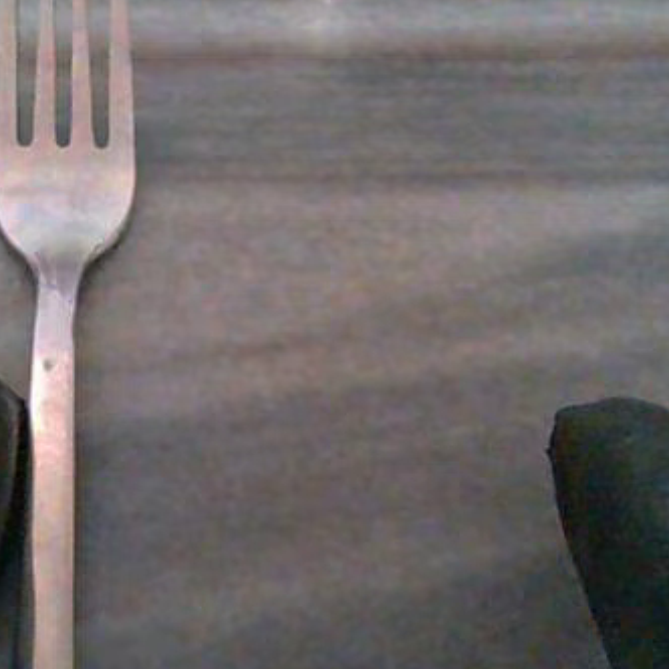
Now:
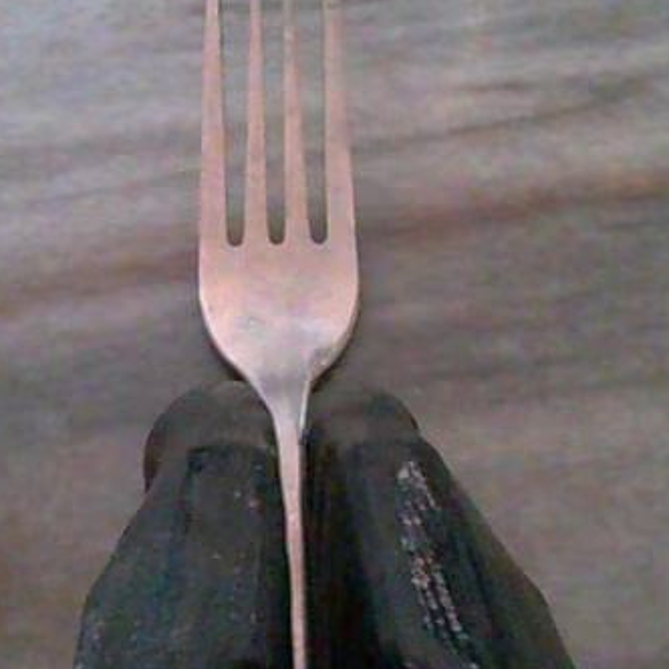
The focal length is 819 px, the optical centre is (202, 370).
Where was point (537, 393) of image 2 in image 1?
[217, 179]
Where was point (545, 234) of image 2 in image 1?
[258, 77]
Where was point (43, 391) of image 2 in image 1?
out of view
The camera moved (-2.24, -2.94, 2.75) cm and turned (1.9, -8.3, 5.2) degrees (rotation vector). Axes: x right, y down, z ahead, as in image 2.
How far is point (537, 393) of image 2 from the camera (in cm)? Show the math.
Match in image 1: (217, 179)
Lens distortion: small
Without the rotation = (217, 179) rotated by (-1.9, 8.3, -5.2) degrees = (320, 199)
Shift in x = 320 - 537 = -217 px
Pixels from centre = 320 - 202 = 118 px
Depth = (focal length * move right - pixels from centre * move ahead) / shift = (819 * (-2.24) - 118 * 2.75) / (-217) = (-1834.56 - 324.5) / (-217) = -2159.06 / (-217) = 9.9 cm
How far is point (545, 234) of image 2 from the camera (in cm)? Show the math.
Match in image 1: (258, 77)
Lens distortion: small
Without the rotation = (258, 77) rotated by (-1.9, 8.3, -5.2) degrees = (352, 93)
Shift in x = 352 - 545 = -193 px
Pixels from centre = 352 - 202 = 150 px
Depth = (focal length * move right - pixels from centre * move ahead) / shift = (819 * (-2.24) - 150 * 2.75) / (-193) = (-1834.56 - 412.5) / (-193) = -2247.06 / (-193) = 11.6 cm
